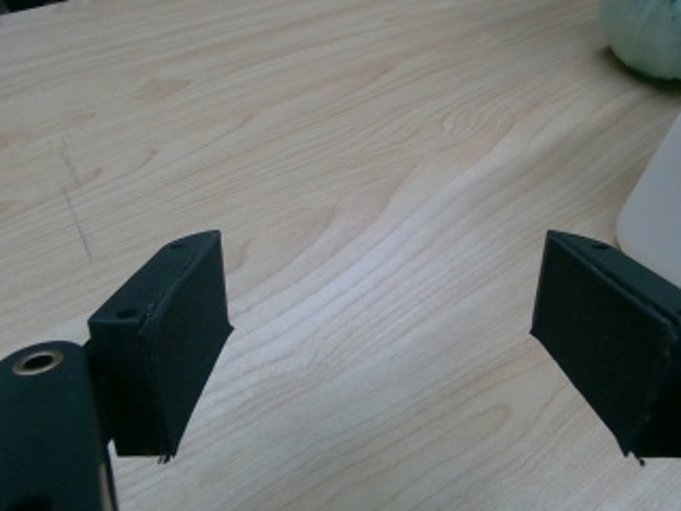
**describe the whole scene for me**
two dark gripper fingers are held open over a light wood-look surface, with nothing between them. a smooth white object is partly visible at the right edge, and a rounded pale green thing sits in the top right corner.

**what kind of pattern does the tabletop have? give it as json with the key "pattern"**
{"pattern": "wood grain"}

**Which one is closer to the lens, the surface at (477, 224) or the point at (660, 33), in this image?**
Closer: the surface at (477, 224)

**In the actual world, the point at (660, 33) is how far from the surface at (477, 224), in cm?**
They're about 19.6 centimeters apart.

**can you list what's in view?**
gripper fingers, wooden surface, rounded pale green object, smooth white object

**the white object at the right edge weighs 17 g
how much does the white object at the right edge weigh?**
17 g

